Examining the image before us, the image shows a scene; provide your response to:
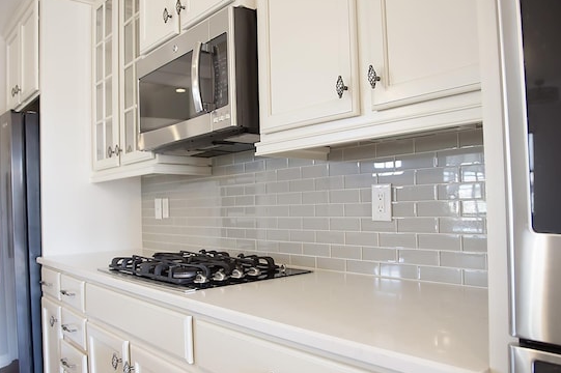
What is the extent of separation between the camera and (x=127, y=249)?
9.80 ft

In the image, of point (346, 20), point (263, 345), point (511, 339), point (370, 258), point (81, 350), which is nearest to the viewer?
point (511, 339)

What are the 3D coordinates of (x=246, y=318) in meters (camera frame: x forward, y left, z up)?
(1.09, 0.08, -0.32)

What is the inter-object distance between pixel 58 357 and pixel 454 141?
2215mm

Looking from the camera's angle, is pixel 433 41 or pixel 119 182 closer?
pixel 433 41

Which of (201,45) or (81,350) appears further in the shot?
(81,350)

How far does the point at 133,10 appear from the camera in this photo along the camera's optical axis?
237 centimetres

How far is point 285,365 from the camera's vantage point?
1003 mm

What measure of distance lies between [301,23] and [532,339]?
1089 millimetres

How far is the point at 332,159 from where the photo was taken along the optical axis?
5.67 feet

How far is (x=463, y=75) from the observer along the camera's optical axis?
3.37ft

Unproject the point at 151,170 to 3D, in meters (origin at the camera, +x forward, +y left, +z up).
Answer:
(2.29, 0.65, 0.08)

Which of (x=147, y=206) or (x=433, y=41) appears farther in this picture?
(x=147, y=206)

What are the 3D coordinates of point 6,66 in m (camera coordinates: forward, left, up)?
(3.48, 2.10, 0.92)

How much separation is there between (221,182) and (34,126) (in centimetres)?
127

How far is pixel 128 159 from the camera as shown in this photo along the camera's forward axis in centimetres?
244

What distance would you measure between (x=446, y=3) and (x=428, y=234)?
2.26ft

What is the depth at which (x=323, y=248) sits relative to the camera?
70.2 inches

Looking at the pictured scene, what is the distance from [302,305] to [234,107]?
746 mm

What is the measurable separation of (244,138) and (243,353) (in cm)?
89

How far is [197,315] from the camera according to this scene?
1.29 m

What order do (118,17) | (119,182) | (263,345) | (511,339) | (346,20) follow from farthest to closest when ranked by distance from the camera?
(119,182)
(118,17)
(346,20)
(263,345)
(511,339)

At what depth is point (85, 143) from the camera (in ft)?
9.40
